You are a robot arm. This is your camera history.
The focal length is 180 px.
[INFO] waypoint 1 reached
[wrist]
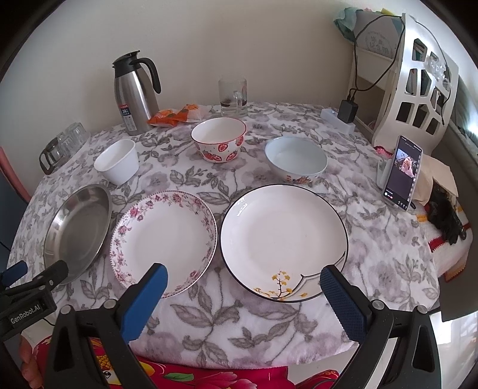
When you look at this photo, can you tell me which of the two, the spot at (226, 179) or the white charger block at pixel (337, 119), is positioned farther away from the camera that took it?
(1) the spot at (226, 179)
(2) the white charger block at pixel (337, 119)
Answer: (2) the white charger block at pixel (337, 119)
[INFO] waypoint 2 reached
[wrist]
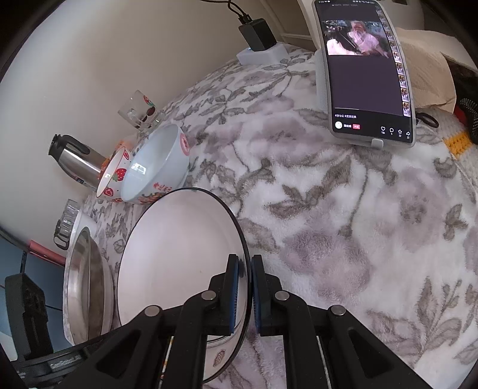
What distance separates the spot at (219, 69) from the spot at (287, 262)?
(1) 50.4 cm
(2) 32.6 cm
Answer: (1) 50.4 cm
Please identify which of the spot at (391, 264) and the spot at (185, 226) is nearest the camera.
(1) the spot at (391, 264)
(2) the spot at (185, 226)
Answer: (1) the spot at (391, 264)
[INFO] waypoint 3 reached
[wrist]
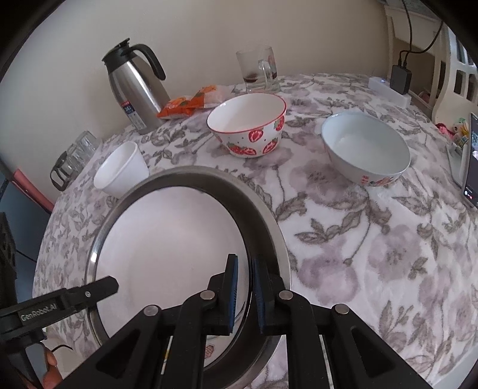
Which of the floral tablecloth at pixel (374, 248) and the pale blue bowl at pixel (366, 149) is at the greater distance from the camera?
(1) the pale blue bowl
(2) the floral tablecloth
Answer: (1) the pale blue bowl
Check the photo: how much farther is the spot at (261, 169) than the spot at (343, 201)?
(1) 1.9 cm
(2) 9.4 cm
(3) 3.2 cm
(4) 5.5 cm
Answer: (4) 5.5 cm
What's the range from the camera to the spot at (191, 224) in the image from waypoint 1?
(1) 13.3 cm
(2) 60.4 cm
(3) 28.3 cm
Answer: (3) 28.3 cm
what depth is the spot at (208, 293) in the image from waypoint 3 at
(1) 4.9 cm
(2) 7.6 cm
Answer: (2) 7.6 cm
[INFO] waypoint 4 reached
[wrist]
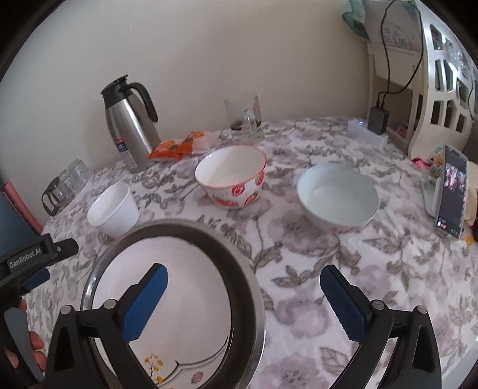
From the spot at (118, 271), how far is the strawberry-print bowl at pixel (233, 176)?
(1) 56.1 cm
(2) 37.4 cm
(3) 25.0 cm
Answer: (3) 25.0 cm
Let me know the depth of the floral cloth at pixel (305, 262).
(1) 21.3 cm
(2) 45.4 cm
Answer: (1) 21.3 cm
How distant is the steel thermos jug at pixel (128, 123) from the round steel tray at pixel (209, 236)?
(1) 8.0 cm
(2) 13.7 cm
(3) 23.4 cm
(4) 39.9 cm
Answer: (4) 39.9 cm
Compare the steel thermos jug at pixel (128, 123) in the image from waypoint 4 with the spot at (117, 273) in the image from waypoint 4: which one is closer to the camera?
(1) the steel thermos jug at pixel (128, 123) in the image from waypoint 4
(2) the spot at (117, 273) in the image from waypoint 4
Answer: (2) the spot at (117, 273) in the image from waypoint 4
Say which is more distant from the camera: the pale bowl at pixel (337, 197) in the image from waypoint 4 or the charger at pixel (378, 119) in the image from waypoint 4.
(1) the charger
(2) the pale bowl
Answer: (1) the charger
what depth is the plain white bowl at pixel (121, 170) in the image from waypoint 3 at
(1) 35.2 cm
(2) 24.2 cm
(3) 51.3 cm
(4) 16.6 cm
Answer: (2) 24.2 cm
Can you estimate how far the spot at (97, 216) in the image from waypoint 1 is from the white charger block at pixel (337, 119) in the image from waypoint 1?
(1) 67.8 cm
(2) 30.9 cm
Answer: (1) 67.8 cm
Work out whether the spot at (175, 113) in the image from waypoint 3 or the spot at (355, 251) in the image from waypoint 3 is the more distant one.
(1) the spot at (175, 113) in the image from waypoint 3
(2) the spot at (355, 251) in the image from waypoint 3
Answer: (1) the spot at (175, 113) in the image from waypoint 3
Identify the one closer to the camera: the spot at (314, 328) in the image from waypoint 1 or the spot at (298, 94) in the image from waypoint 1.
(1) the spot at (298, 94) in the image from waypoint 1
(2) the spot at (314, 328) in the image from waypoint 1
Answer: (2) the spot at (314, 328) in the image from waypoint 1
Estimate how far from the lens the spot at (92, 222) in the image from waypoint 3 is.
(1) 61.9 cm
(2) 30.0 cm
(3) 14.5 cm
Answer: (2) 30.0 cm
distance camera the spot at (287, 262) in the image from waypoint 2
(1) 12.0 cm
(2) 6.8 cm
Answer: (1) 12.0 cm
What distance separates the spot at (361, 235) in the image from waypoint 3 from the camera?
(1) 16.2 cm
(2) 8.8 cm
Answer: (1) 16.2 cm
